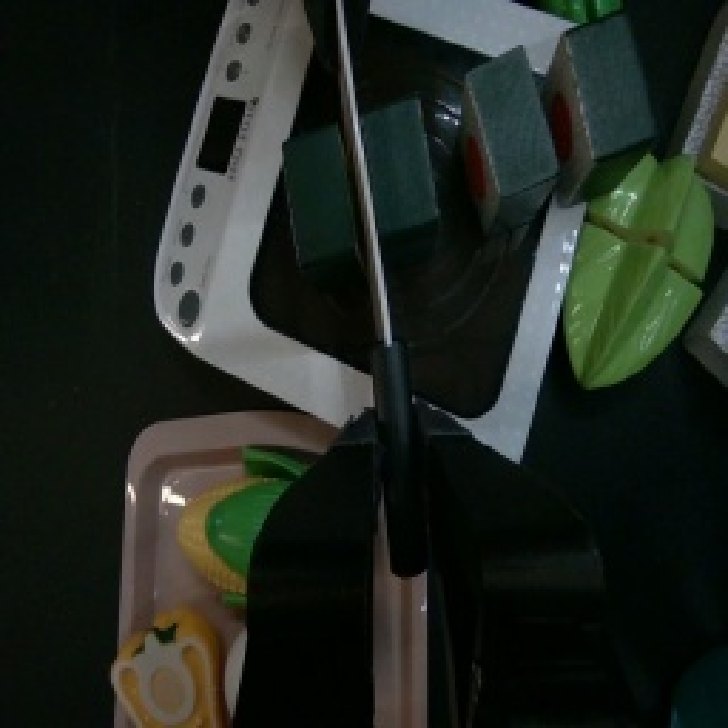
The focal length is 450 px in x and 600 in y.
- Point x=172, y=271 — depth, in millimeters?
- 211 millimeters
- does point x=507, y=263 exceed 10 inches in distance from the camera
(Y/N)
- N
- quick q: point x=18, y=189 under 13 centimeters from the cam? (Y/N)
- N
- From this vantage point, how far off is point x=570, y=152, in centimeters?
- 17.9 centimeters
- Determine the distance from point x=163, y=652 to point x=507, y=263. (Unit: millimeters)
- 202 millimeters
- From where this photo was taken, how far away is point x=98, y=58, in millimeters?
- 256 millimeters
